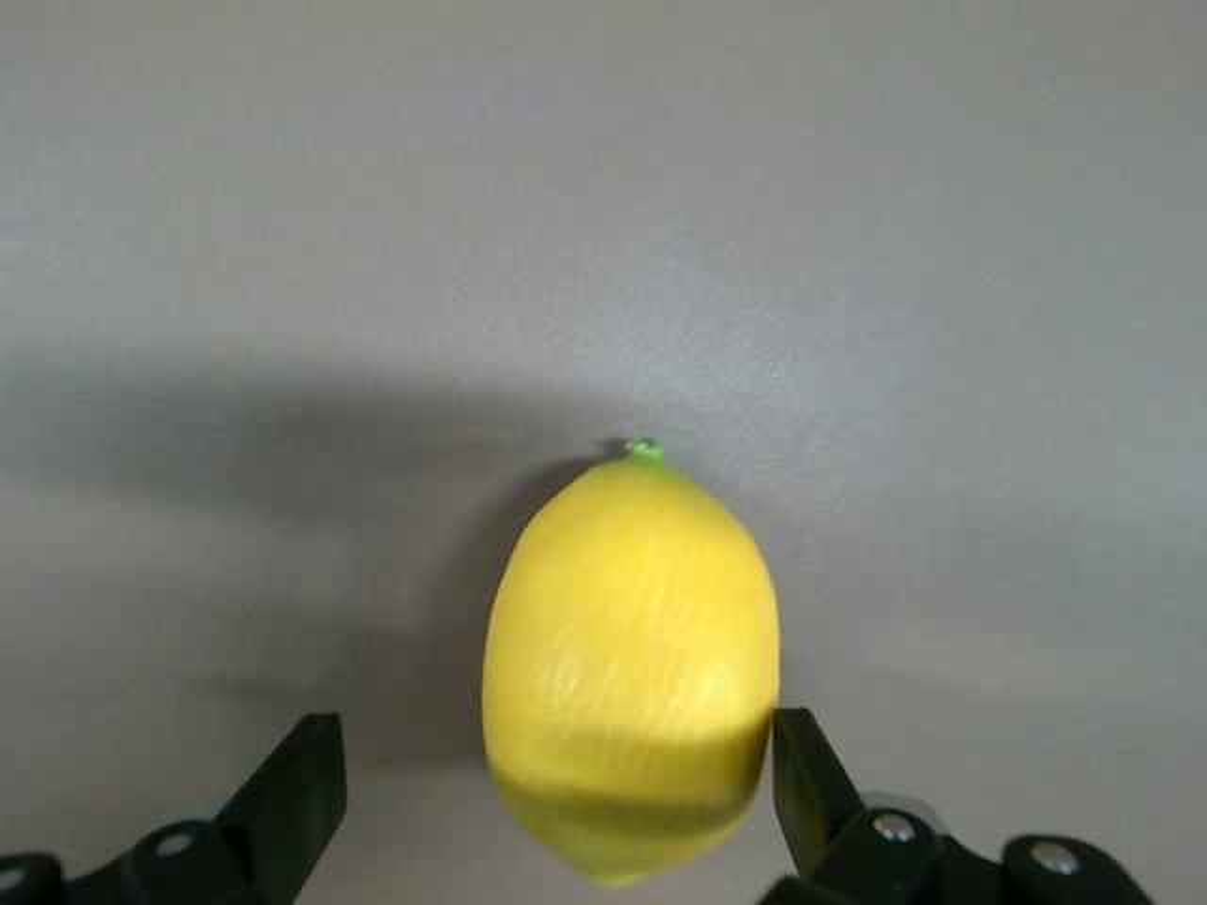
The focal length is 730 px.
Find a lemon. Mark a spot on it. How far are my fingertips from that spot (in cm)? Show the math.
Where the fingertips would meet: pixel (559, 721), depth ≈ 16.4 cm
Lemon: pixel (630, 670), depth ≈ 13.7 cm
Ahead = object depth − fingertip depth = 13.7 − 16.4 = -2.7 cm
Right of the fingertips ≈ 1.5 cm
Down from the fingertips ≈ -1.9 cm
Total distance = √(ahead² + right² + down²) = √((-2.7)² + 1.5² + (-1.9)²) = 3.6 cm
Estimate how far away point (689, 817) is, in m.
0.139
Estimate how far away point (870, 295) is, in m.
0.193
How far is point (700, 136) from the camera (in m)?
0.187
